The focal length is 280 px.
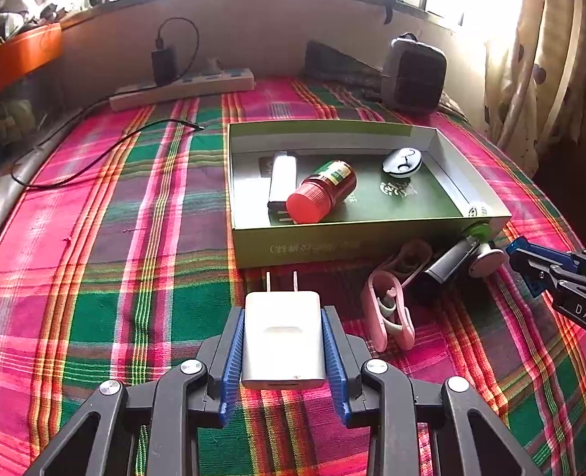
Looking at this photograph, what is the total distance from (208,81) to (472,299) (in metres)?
0.46

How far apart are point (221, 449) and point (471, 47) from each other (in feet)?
2.96

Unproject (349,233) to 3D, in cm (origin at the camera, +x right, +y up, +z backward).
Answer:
(3.5, 0.3, -16.7)

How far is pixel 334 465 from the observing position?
9.9cm

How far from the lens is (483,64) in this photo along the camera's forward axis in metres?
0.52

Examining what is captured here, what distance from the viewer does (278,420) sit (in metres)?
0.12

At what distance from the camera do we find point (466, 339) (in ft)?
0.49

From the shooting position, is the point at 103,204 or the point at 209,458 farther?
the point at 103,204

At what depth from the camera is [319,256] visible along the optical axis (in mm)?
179

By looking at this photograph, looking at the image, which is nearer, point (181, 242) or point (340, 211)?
point (181, 242)

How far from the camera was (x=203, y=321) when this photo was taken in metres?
0.15

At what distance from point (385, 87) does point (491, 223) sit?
12.57 inches

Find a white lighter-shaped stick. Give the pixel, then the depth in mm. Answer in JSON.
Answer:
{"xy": [281, 176], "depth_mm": 225}

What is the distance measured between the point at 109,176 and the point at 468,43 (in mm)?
848

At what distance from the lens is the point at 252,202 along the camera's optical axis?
0.22 meters

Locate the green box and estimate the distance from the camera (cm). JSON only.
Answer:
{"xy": [348, 244], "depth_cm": 17.4}

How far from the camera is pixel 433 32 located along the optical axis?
18.41 inches

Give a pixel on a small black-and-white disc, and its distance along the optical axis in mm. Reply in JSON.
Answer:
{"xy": [401, 162], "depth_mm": 252}

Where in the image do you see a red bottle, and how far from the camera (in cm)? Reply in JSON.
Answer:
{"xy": [320, 192], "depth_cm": 18.6}

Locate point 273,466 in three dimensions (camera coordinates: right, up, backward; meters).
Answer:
(-0.008, -0.109, -0.098)

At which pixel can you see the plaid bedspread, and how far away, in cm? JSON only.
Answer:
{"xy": [102, 297], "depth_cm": 14.8}

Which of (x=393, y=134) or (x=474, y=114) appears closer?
(x=393, y=134)

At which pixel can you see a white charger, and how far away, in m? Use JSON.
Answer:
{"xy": [282, 337], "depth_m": 0.104}
